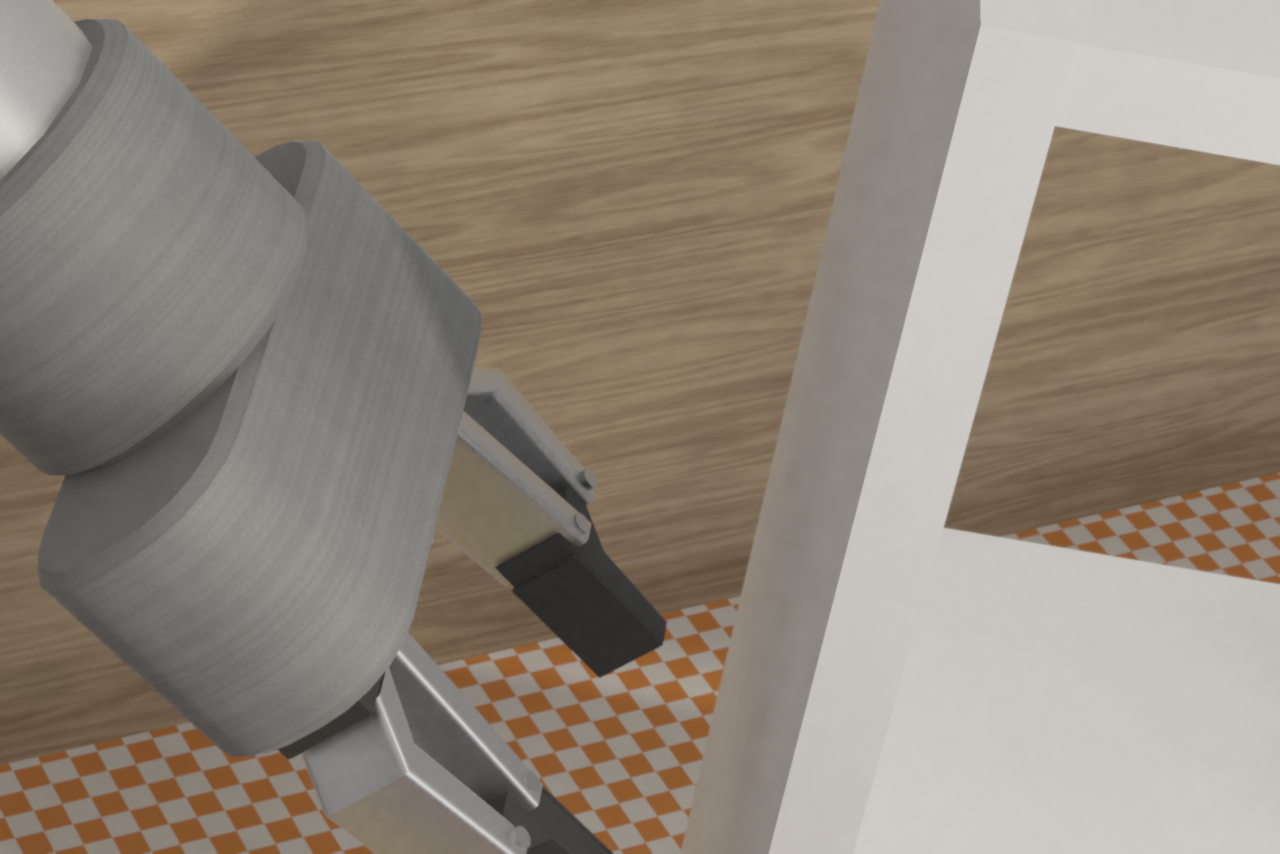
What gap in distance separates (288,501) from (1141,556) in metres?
0.593

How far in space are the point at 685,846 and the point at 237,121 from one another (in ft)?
0.798

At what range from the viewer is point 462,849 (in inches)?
25.88

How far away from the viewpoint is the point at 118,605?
622 millimetres

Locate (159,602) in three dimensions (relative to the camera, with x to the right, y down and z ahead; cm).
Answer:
(-8.6, 3.1, 62.0)

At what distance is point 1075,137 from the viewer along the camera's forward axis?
43.68 inches

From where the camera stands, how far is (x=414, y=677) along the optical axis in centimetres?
65.9

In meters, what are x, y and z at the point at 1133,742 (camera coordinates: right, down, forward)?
(0.105, 0.067, 0.738)

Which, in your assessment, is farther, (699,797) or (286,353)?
(699,797)

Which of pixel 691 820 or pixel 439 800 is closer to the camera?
pixel 439 800

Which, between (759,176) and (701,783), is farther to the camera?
(759,176)

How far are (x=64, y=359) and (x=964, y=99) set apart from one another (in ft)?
0.592

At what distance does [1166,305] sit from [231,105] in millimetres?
385

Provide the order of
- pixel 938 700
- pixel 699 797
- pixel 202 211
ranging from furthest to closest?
pixel 699 797, pixel 938 700, pixel 202 211

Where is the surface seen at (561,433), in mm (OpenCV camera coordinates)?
(-25, 2, 1080)

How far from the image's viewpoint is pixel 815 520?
0.658 meters

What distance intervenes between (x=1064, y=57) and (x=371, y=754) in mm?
200

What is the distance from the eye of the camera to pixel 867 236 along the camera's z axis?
0.650 metres

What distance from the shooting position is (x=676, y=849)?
40.24 inches

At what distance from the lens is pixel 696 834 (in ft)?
2.670

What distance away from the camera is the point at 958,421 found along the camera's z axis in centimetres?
57.7

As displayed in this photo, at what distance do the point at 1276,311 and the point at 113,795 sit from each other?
458mm

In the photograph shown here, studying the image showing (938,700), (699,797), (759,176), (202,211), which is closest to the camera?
(202,211)
